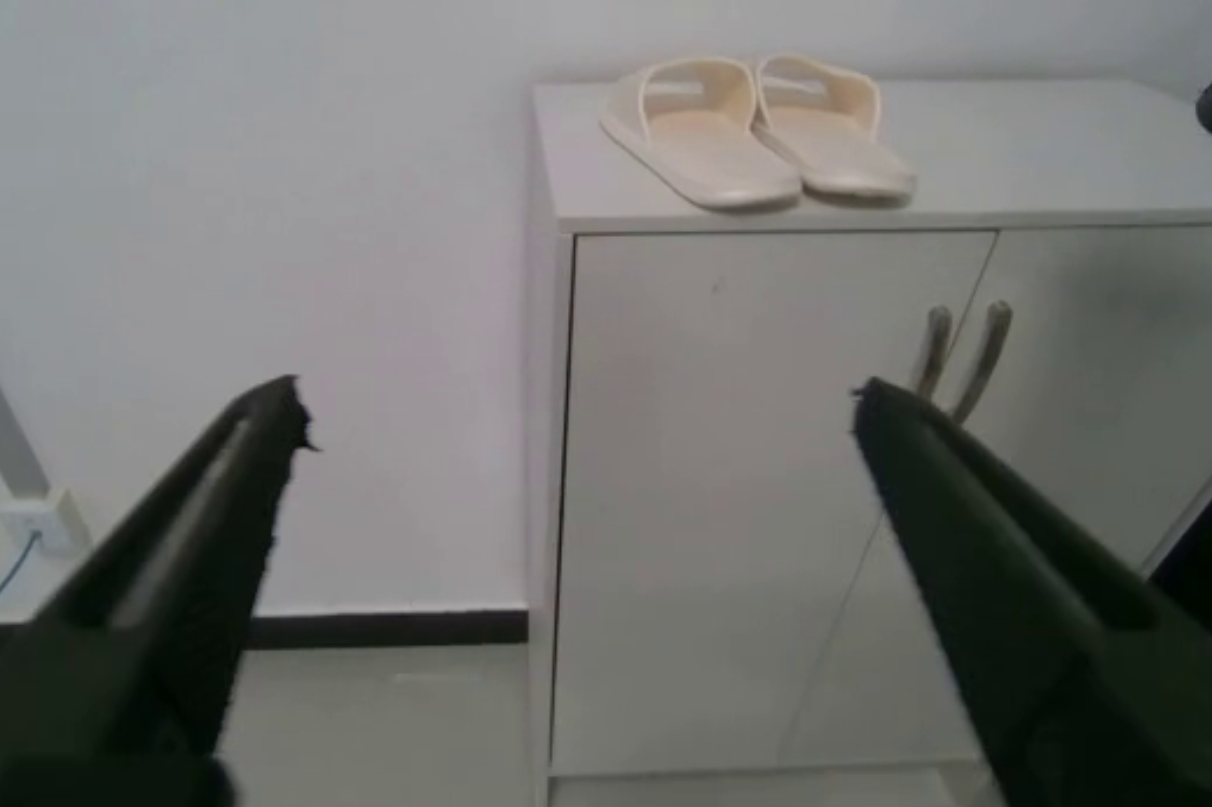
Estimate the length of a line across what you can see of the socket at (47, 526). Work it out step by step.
Real span ≈ 6.9 cm
Endpoints: (15, 538), (81, 515)
Apparent span = √((81 − 15)² + (538 − 515)²) = 70 px
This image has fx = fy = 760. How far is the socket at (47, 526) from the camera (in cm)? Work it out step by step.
Distance = focal length × real span / apparent span = 760 × 6.9 / 70 = 74.9 cm
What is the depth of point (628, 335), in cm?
38.7
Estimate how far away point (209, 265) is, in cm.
60.1
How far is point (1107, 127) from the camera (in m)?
0.48
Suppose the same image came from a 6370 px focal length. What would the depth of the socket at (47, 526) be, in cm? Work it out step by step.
Distance = focal length × real span / apparent span = 6370 × 6.9 / 70 = 627.9 cm
